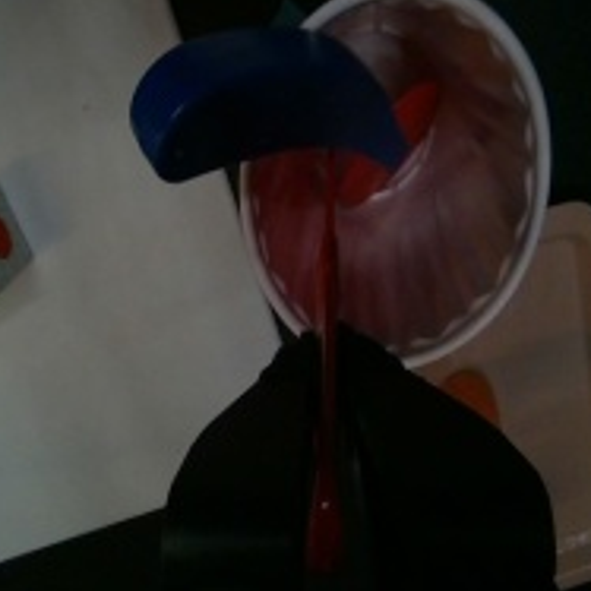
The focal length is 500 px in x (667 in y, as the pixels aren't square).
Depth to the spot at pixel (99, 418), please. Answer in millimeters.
337mm

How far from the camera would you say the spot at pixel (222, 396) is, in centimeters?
33.0cm

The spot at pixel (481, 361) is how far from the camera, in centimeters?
32.0cm

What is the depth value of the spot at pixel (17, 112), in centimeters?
27.1cm

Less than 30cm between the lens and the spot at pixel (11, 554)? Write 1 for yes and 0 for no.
0

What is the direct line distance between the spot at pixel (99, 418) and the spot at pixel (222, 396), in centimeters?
8.7cm

